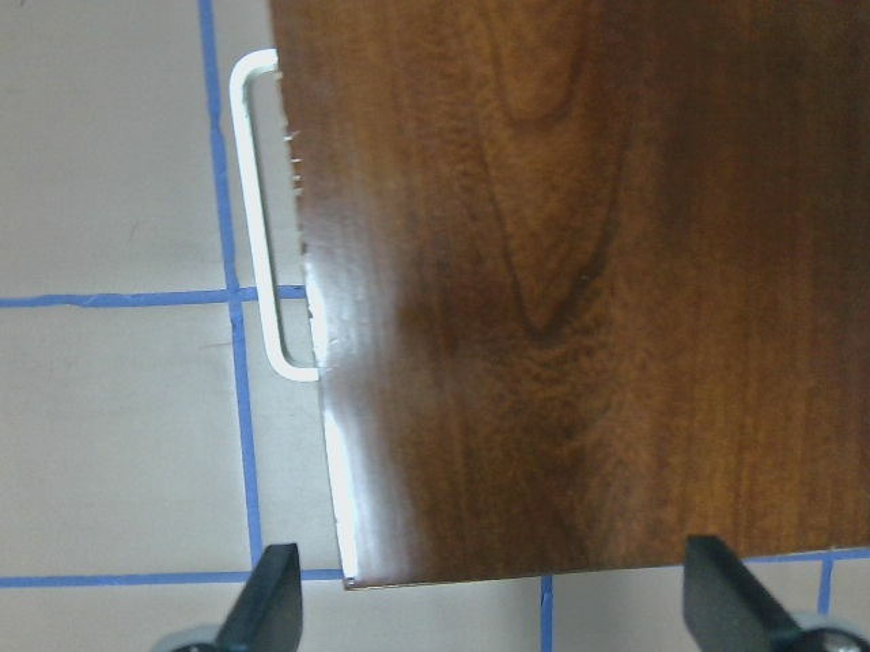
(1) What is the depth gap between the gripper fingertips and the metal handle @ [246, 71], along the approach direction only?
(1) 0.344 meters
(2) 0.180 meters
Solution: (2)
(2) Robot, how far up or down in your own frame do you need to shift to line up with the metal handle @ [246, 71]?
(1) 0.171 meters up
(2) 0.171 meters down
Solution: (1)
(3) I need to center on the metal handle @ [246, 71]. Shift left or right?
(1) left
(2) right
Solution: (1)
